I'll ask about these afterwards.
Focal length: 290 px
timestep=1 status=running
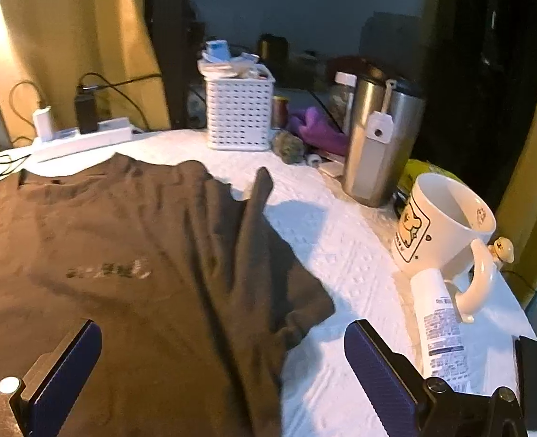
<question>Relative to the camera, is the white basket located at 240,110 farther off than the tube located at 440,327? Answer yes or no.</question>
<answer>Yes.</answer>
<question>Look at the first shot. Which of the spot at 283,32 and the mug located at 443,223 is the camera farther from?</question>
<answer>The more distant is the spot at 283,32.</answer>
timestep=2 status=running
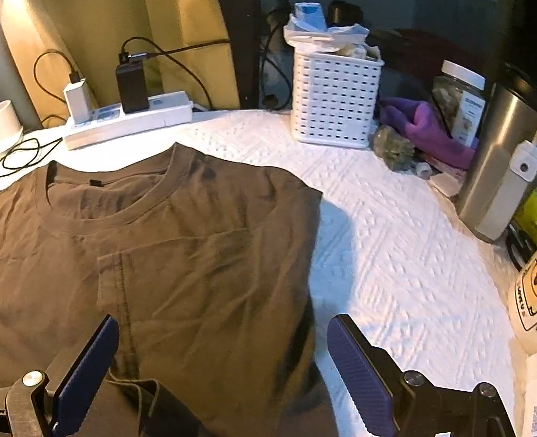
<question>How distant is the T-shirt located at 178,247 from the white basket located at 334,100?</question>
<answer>Approximately 234 mm.</answer>
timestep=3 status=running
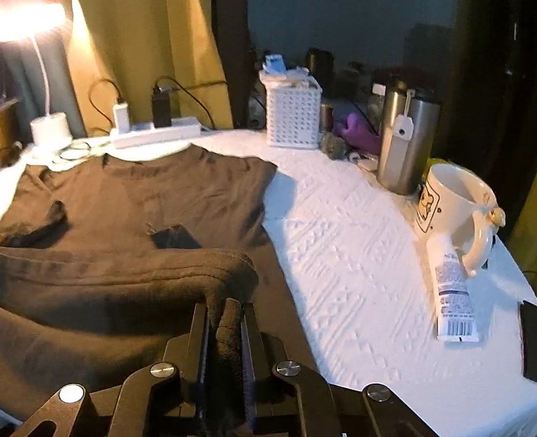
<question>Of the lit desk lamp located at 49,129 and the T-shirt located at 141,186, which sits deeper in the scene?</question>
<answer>The farther one is the lit desk lamp.</answer>
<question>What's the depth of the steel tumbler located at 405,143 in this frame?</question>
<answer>The depth is 355 mm.</answer>
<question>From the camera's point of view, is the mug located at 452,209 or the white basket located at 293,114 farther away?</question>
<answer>The farther one is the white basket.</answer>
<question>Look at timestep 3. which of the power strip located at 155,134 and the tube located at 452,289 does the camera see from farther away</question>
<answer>The power strip sits farther back.</answer>
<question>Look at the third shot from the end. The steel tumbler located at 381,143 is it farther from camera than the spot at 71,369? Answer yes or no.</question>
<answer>Yes.</answer>
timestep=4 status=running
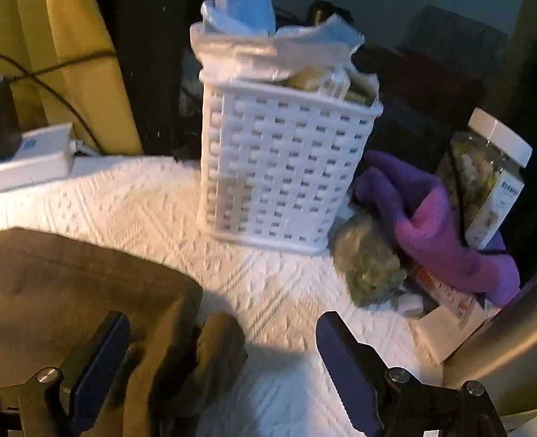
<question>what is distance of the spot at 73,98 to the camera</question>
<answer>That's 199 mm.</answer>
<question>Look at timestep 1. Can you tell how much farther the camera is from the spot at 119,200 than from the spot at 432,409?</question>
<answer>The spot at 119,200 is 250 mm farther back.</answer>
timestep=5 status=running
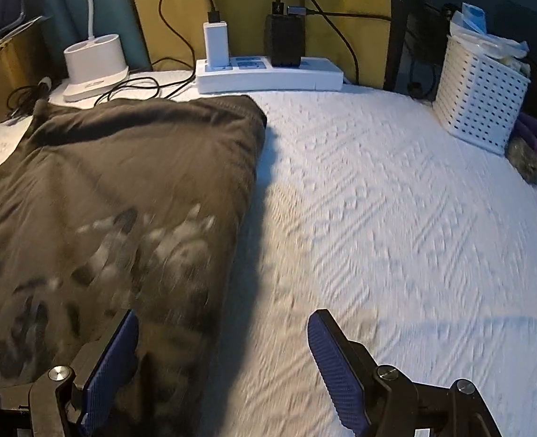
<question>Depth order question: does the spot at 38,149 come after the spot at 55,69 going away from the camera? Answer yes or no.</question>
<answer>No.</answer>
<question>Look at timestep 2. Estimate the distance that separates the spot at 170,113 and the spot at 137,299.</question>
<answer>I get 273 mm.</answer>
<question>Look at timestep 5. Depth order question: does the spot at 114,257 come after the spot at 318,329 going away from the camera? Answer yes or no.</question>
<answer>Yes.</answer>
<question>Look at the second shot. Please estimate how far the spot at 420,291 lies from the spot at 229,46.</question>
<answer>I get 348 mm.</answer>
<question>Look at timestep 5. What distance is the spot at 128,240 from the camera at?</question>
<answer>The spot at 128,240 sits about 148 mm away.</answer>
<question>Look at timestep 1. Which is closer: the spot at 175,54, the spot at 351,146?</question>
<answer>The spot at 351,146 is nearer.</answer>
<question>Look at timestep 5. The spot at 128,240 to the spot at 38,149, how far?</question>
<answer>I'd say 175 mm.</answer>
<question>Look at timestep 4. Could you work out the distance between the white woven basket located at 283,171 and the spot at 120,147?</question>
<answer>That's roughly 179 mm.</answer>
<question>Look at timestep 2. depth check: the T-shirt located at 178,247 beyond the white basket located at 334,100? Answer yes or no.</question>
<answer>No.</answer>
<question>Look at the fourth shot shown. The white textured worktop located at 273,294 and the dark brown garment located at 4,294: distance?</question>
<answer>179 mm or so.</answer>
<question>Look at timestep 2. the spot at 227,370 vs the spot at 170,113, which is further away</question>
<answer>The spot at 170,113 lies farther out.</answer>
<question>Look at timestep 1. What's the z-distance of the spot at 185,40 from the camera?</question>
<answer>About 426 mm.</answer>
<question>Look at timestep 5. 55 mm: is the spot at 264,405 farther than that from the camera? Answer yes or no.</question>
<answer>Yes.</answer>
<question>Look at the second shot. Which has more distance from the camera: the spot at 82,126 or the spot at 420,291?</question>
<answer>Probably the spot at 82,126.</answer>
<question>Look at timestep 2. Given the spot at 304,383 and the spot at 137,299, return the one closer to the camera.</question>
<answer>The spot at 304,383 is nearer.</answer>
